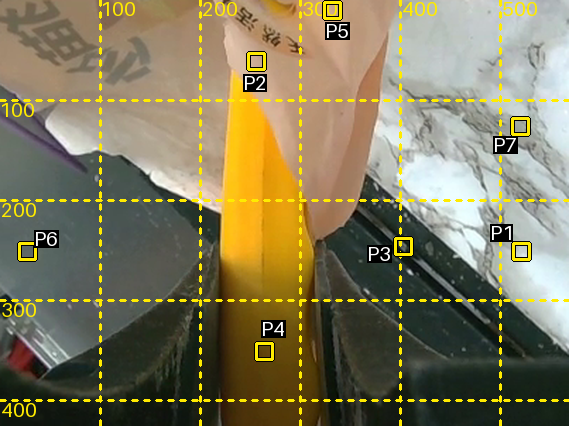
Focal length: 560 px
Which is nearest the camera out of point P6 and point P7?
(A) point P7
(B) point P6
A

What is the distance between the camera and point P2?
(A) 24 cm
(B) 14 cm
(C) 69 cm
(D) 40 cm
B

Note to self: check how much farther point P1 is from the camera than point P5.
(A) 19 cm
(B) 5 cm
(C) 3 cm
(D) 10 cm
A

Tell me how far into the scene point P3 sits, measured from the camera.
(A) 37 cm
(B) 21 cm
A

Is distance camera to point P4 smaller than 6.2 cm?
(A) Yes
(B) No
B

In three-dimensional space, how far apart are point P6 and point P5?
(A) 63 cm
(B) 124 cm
A

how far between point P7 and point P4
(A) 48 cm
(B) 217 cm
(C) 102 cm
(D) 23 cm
D

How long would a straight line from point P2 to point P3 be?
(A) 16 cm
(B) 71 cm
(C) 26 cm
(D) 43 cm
C

